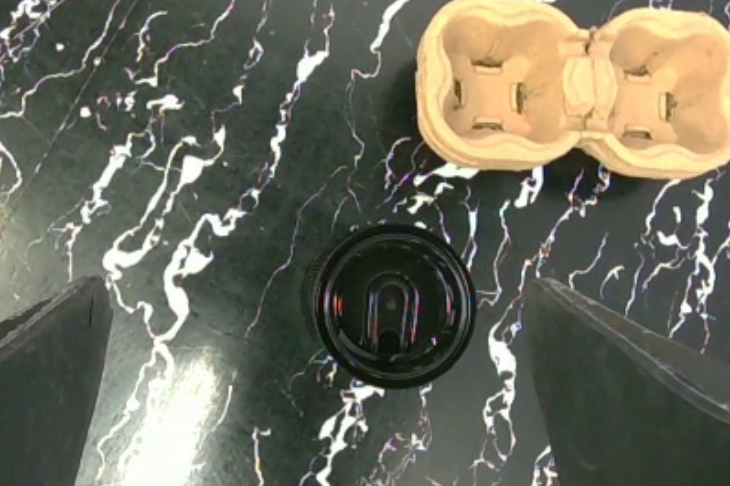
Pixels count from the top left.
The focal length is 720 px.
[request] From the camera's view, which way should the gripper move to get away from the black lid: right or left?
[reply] left
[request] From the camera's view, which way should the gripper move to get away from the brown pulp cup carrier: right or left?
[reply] left
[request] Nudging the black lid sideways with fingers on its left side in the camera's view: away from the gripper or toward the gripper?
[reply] away from the gripper
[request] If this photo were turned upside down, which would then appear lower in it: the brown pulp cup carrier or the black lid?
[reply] the brown pulp cup carrier
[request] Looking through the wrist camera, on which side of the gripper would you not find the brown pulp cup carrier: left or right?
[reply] left
